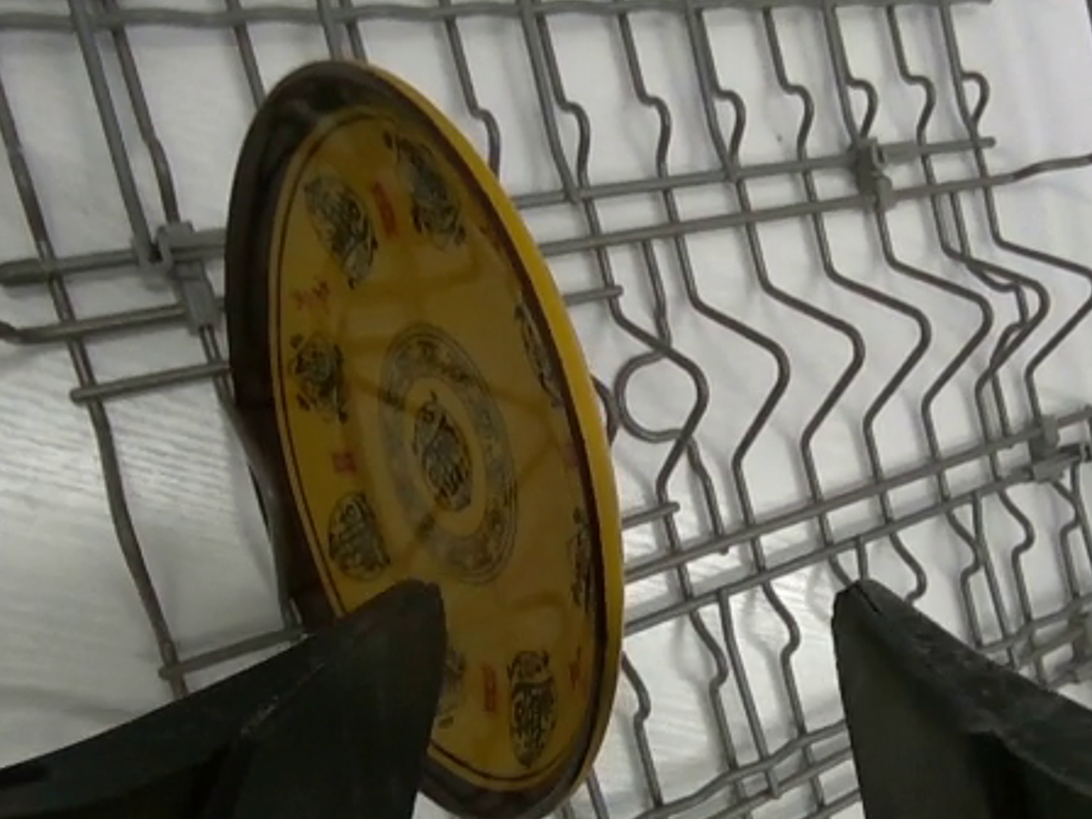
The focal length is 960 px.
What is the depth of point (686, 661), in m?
0.301
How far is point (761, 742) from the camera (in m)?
0.311
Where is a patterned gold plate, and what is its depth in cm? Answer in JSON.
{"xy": [413, 427], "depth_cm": 19.8}
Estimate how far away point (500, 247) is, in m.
0.142
